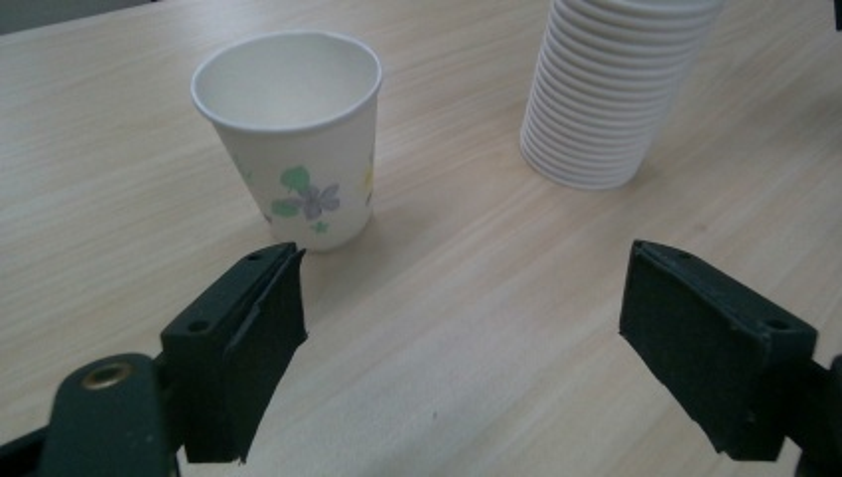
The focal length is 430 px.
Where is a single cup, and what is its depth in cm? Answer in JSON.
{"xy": [292, 132], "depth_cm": 14.9}
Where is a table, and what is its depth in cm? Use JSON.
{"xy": [475, 269], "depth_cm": 21.0}
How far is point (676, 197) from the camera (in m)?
0.245
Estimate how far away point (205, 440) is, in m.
0.067
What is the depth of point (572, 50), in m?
0.196
